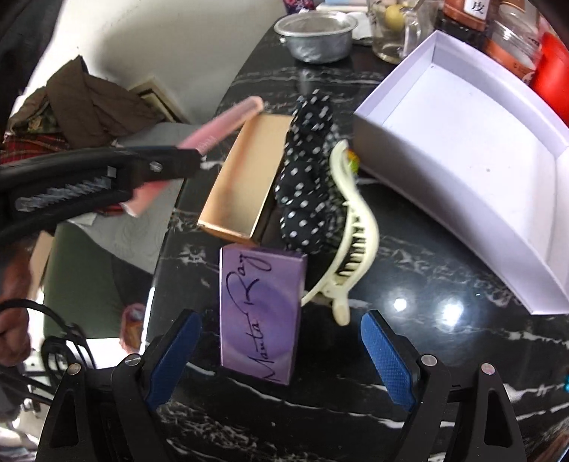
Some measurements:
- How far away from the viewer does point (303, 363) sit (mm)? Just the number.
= 144
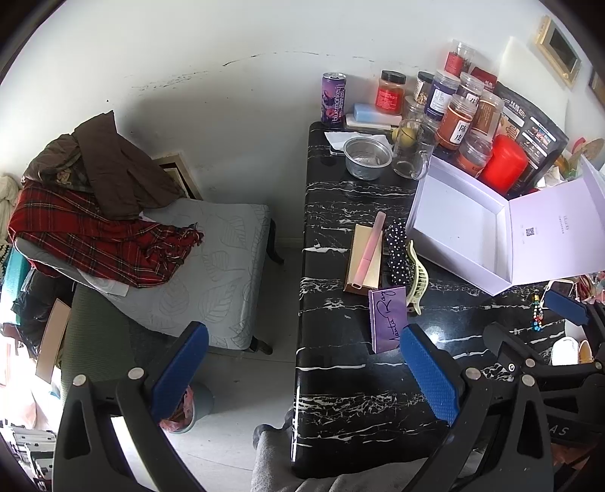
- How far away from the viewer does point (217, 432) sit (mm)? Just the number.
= 817
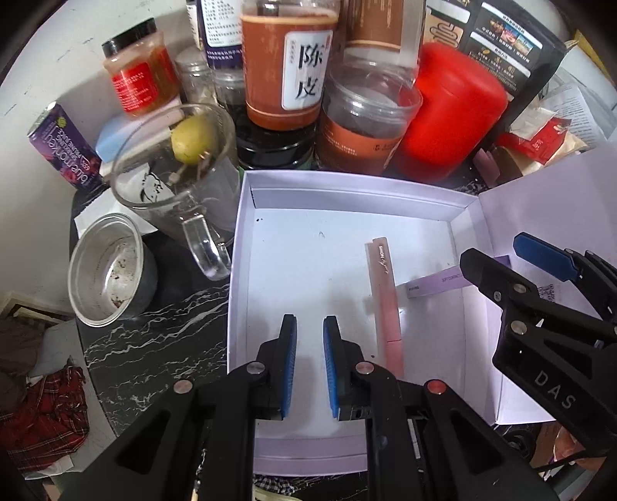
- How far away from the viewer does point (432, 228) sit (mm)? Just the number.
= 230
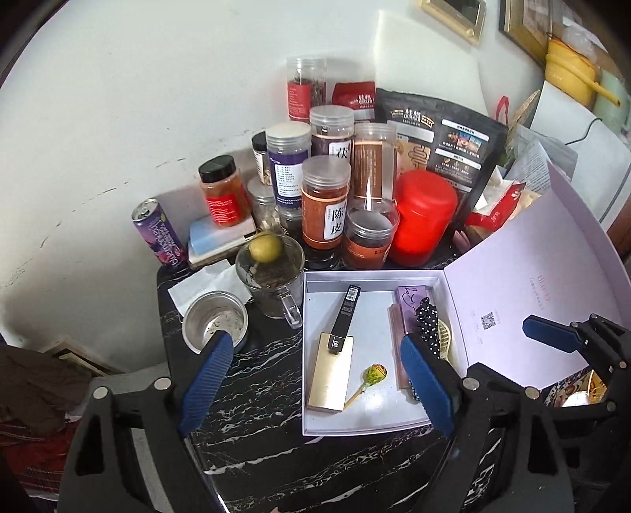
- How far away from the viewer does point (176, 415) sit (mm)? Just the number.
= 58
